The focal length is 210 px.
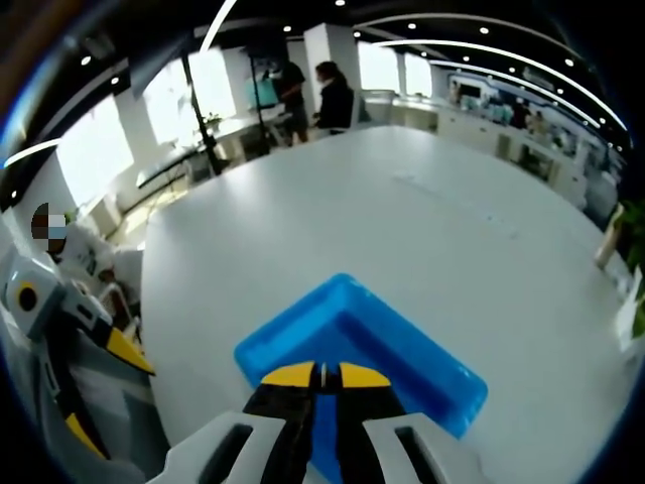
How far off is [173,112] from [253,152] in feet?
6.794

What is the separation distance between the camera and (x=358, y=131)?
829 mm

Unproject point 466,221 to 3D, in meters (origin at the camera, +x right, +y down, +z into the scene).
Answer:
(0.253, -0.067, 0.320)

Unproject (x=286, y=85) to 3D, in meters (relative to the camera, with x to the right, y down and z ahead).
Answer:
(-0.413, -1.871, 1.725)

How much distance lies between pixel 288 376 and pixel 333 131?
5.828 ft

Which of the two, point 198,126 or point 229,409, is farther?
point 198,126

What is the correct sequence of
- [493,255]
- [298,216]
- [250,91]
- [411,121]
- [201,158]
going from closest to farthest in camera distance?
[493,255]
[298,216]
[250,91]
[201,158]
[411,121]

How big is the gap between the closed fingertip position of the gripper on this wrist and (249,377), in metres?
0.068

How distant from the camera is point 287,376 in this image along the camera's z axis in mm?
82

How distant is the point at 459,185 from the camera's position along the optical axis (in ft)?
1.370

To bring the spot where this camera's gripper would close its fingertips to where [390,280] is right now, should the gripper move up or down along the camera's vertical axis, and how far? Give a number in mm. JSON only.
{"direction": "up", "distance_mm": 34}

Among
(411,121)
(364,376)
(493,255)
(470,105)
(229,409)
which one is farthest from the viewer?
(470,105)

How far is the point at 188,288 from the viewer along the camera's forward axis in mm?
276

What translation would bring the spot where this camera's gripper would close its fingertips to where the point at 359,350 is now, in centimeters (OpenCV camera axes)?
(2.9, 2.7, 6.7)

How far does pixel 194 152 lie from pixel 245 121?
2.014 m

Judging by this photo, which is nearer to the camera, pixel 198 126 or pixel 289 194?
pixel 289 194

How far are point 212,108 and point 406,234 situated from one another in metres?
4.138

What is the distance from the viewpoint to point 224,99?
106.95 inches

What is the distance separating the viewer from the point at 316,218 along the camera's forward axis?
14.25 inches

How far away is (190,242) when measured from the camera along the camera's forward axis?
0.363 meters

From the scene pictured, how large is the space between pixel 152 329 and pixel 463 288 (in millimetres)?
431

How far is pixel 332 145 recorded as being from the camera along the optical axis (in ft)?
2.250

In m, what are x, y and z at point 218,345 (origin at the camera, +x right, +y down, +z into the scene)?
(-0.123, 0.100, 0.210)

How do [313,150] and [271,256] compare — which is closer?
[271,256]

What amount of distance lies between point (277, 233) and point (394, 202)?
220 millimetres

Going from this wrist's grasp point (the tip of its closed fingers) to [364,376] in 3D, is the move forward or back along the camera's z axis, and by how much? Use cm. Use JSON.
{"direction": "back", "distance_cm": 4.0}

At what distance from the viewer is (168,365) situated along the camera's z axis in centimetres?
18.8
